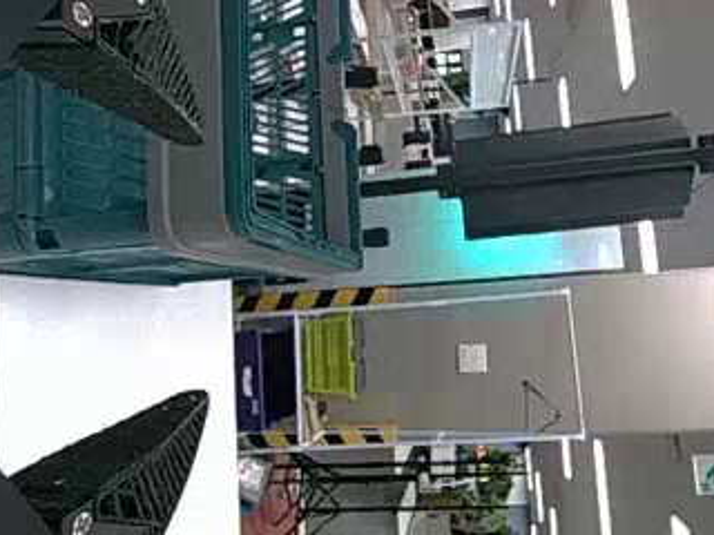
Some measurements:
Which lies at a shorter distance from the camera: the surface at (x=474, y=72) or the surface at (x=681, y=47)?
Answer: surface at (x=474, y=72)
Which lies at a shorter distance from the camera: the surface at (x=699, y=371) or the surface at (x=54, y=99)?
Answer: surface at (x=54, y=99)
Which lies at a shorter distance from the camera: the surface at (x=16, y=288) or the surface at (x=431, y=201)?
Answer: surface at (x=16, y=288)
